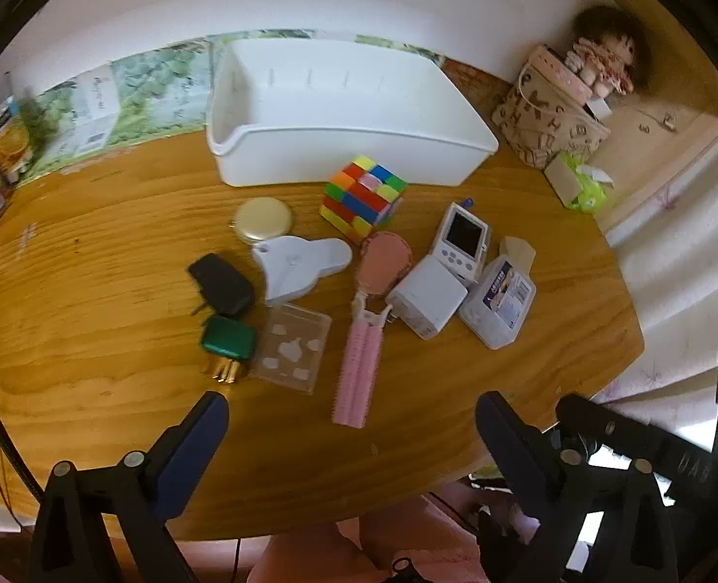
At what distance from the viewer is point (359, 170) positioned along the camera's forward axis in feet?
0.838

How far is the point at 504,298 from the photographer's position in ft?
0.879

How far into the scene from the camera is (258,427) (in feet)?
0.690

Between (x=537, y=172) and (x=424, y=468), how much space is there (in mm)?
528

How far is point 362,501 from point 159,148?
1.457 ft

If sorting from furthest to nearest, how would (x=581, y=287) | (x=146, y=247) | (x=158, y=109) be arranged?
(x=581, y=287) → (x=158, y=109) → (x=146, y=247)

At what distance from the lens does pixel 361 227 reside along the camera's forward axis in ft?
0.874

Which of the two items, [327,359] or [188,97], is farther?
[188,97]

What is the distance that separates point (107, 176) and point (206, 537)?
40.3 cm

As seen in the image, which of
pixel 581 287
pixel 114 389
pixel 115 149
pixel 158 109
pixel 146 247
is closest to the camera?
pixel 114 389

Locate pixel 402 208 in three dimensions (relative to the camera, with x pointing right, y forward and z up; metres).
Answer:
(0.049, 0.328, 0.094)

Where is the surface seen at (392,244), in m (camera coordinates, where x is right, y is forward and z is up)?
(0.032, 0.283, 0.045)

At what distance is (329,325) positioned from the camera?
9.50 inches

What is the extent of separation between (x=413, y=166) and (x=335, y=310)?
0.170m

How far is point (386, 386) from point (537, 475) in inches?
7.71

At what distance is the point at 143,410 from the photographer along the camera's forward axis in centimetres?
18.7

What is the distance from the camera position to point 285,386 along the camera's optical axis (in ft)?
0.731

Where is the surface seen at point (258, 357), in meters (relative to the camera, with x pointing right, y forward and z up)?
(-0.078, 0.219, -0.051)

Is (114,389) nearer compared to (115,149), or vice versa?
(114,389)

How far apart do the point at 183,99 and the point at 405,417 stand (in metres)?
0.506

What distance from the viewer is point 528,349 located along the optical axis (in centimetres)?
30.4

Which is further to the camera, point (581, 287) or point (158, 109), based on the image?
point (581, 287)

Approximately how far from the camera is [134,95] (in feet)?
0.932
